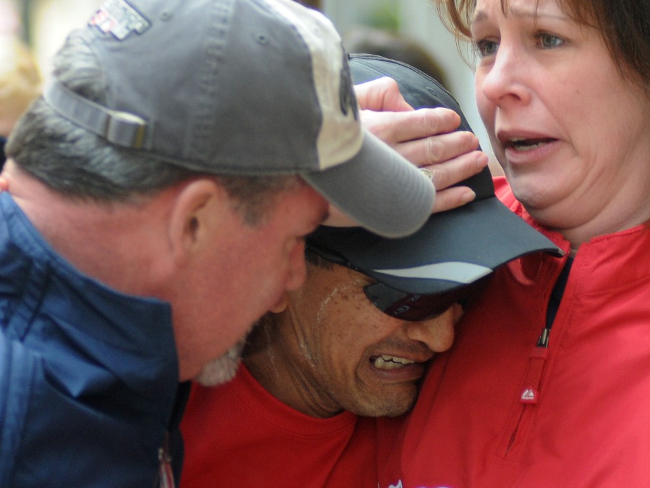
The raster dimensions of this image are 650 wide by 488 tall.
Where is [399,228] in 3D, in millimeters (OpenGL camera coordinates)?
(128, 26, -1762)

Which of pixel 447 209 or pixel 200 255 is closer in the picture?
pixel 200 255

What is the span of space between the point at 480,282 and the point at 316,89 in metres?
0.63

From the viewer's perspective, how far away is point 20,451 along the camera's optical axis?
54.6 inches

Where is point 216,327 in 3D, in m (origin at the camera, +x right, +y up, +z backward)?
(-0.17, -0.13, -1.65)

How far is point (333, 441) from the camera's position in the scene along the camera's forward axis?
225 cm

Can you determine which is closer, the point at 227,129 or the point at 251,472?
the point at 227,129

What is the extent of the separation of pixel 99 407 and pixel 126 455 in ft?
0.32

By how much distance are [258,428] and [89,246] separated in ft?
2.58

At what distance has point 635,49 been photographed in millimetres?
1957

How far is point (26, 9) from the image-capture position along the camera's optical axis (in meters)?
14.3

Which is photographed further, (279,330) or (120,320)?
(279,330)

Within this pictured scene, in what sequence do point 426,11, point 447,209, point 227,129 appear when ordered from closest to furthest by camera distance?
point 227,129
point 447,209
point 426,11

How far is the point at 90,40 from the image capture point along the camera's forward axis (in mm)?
1565

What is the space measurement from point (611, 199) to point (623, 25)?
0.34 m

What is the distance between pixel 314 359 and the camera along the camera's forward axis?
7.13ft

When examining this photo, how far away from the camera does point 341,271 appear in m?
2.08

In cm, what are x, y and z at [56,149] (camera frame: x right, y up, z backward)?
(-39, 14, -153)

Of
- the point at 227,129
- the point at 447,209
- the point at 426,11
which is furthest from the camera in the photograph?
the point at 426,11

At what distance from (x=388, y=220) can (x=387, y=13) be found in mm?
7913

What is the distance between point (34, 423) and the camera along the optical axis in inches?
55.2

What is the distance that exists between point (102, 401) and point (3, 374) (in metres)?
0.19

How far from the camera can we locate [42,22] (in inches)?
775
